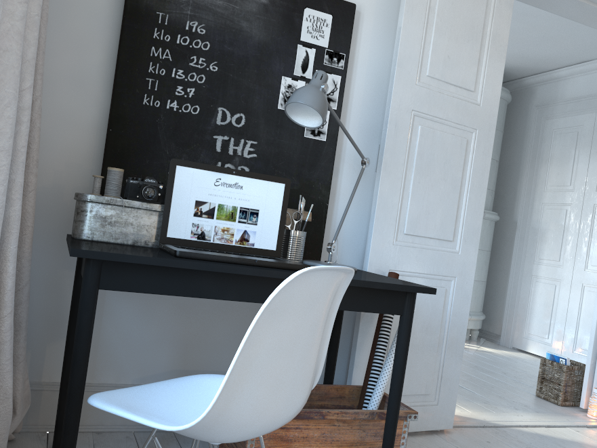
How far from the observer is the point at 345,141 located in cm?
273

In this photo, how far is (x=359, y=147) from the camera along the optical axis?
2.76 metres

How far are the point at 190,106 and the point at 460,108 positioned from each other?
1258mm

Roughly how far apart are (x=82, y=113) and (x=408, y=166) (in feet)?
4.51

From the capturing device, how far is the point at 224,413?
1203 mm

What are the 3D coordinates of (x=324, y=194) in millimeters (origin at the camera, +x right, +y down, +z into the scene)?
(116, -131, 2639)

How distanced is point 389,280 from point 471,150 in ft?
3.52

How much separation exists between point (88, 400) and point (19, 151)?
68 cm

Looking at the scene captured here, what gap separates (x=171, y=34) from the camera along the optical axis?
7.78 ft

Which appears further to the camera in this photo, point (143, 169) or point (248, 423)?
point (143, 169)

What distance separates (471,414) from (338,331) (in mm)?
1262

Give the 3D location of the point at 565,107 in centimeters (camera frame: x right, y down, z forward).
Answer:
(258, -113, 578)

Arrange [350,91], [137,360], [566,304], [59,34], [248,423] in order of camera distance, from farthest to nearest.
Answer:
[566,304] → [350,91] → [137,360] → [59,34] → [248,423]

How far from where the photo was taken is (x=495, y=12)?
2.89m

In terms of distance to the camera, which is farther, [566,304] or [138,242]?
[566,304]

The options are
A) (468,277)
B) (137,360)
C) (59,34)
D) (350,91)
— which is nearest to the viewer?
(59,34)

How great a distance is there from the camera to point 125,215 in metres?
2.03

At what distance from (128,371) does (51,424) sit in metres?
0.33

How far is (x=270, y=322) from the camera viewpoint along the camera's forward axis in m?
1.22

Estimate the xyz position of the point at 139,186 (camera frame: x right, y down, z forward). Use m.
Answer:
(-0.54, -0.13, 2.04)

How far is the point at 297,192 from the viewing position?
8.50 ft

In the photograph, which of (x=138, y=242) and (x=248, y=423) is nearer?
(x=248, y=423)

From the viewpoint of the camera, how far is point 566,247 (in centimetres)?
553
